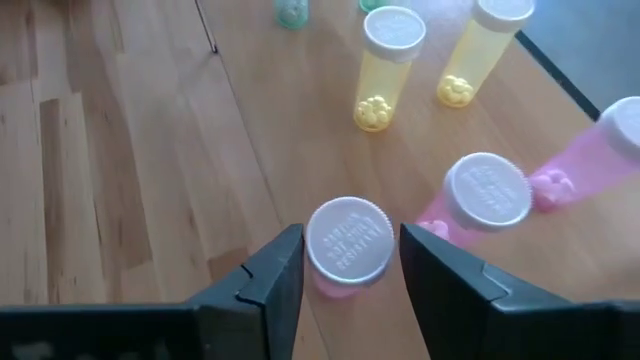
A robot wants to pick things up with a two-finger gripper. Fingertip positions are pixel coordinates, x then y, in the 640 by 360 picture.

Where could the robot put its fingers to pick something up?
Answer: [[412, 175], [499, 267]]

